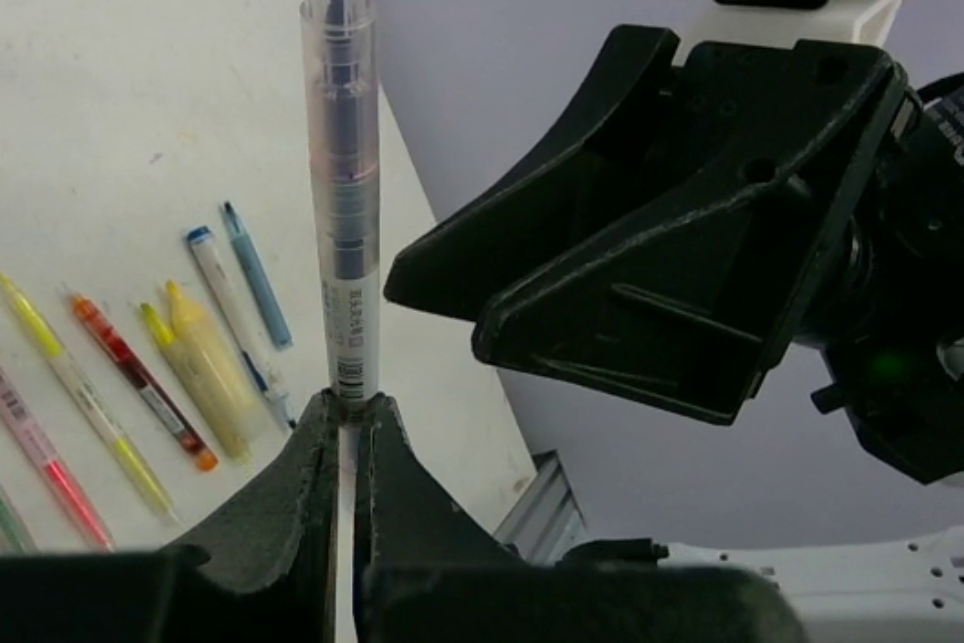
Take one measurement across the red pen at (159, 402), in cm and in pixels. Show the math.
True span ≈ 11.6 cm
Edges: (73, 295), (213, 469)
Span in pixels = √((213 - 73)² + (469 - 295)²) = 223 px
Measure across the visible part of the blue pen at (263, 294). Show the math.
True span ≈ 10.5 cm
Edges: (224, 202), (285, 346)
Span in pixels = √((285 - 224)² + (346 - 202)²) = 156 px
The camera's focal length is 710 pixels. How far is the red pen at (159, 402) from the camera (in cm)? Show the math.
Depth = focal length · true span / span in pixels = 710 · 11.6 / 223 = 36.9 cm
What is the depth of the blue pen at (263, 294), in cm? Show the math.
Depth = focal length · true span / span in pixels = 710 · 10.5 / 156 = 47.8 cm
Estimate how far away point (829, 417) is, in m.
0.697
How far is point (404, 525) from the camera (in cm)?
8.3
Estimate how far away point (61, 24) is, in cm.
41.1
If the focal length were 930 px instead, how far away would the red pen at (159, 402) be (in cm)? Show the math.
Depth = focal length · true span / span in pixels = 930 · 11.6 / 223 = 48.4 cm
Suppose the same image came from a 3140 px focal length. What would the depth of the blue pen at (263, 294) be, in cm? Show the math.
Depth = focal length · true span / span in pixels = 3140 · 10.5 / 156 = 211.3 cm
